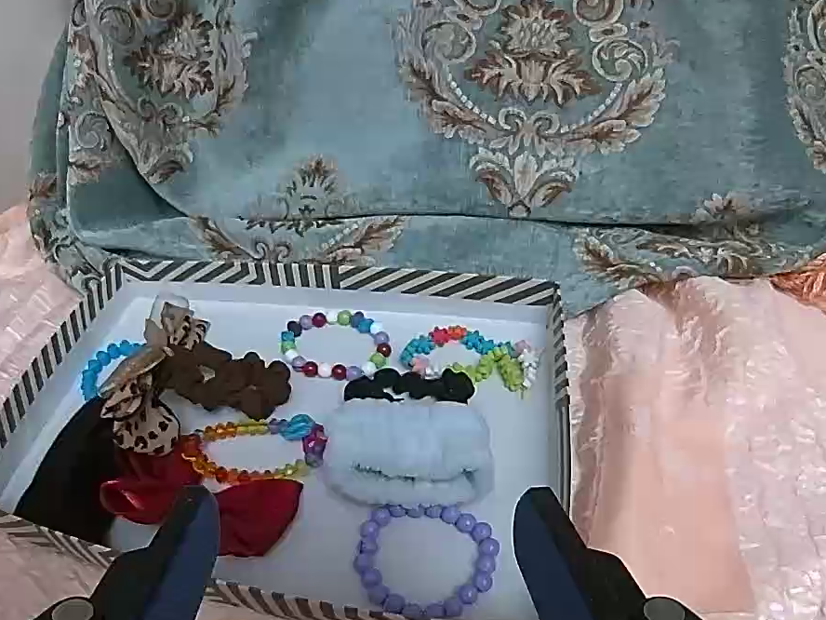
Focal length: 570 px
For the log: distance between the white fluffy scrunchie at (411, 454) and the red bow at (257, 513)? [metres] Answer in a sentence. distance from the white fluffy scrunchie at (411, 454) to the red bow at (257, 513) is roughly 0.081 m
Tell me the width of the white fluffy scrunchie in the real world. [metres] Tell me briefly. Edge to edge, the white fluffy scrunchie spans 0.051 m.
The white fluffy scrunchie, length end to end? [metres] Answer in a sentence. The span of the white fluffy scrunchie along its longest direction is 0.078 m.
Find the distance between the white fluffy scrunchie and the camera. [metres] Answer in a sentence. The white fluffy scrunchie lies at roughly 0.266 m from the camera.
